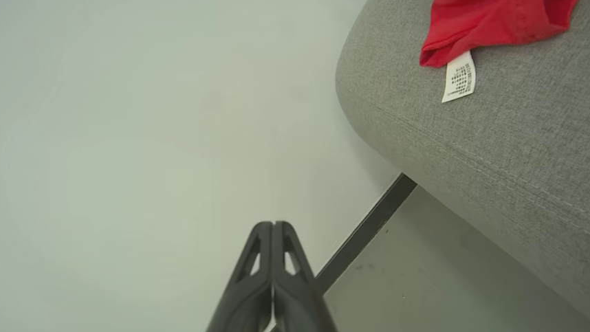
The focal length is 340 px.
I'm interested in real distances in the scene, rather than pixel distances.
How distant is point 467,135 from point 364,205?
1.494ft

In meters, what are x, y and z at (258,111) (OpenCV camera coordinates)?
(-0.057, -0.086, 0.538)

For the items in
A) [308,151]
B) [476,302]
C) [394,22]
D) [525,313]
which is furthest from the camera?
[308,151]

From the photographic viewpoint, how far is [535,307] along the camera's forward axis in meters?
0.41

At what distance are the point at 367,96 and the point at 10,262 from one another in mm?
643

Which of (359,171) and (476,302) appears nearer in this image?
(476,302)

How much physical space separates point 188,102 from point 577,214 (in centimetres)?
47.1

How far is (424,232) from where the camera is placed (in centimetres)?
60.3

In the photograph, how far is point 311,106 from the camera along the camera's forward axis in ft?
1.82

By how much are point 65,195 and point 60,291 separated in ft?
0.69

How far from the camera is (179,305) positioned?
0.67 m

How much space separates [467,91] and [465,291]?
386mm

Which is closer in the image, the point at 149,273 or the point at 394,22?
the point at 394,22

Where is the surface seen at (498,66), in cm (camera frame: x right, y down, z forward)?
(12.4, -6.1, 21.1)

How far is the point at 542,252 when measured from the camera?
0.19 m

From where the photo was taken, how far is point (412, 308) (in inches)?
21.78

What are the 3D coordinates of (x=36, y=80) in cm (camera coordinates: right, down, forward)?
(-34.9, -11.7, 44.5)

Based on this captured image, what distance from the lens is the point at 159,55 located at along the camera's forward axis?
471 millimetres

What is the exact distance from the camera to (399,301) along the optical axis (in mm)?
579

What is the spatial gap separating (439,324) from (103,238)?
0.58 m

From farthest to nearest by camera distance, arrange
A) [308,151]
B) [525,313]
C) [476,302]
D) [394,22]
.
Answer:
1. [308,151]
2. [476,302]
3. [525,313]
4. [394,22]

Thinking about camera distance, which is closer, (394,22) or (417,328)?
(394,22)

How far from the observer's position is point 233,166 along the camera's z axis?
1.859ft
